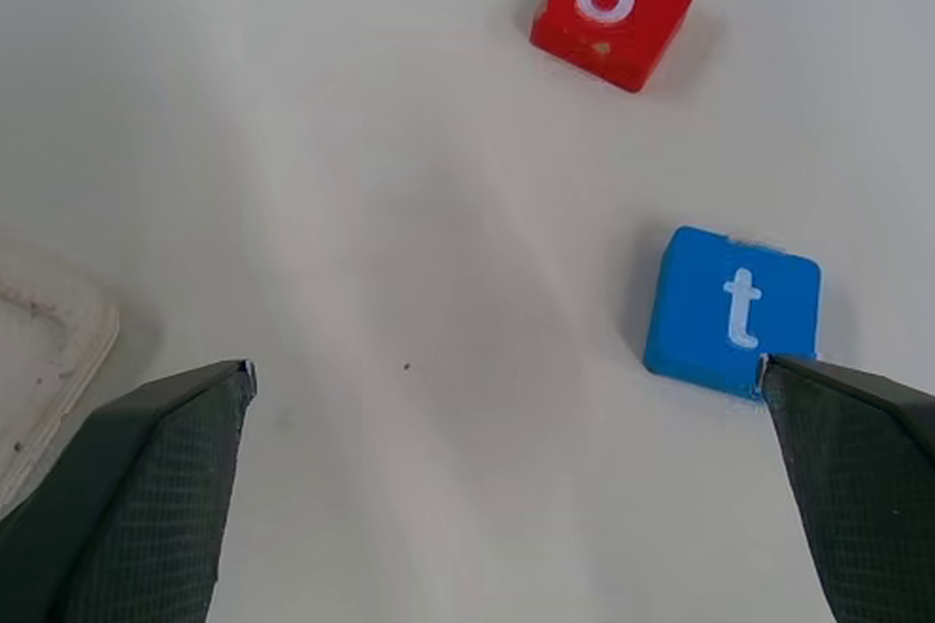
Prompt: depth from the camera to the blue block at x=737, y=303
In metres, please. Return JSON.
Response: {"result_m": 0.150}

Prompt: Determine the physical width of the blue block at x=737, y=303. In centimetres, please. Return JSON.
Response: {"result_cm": 3.2}

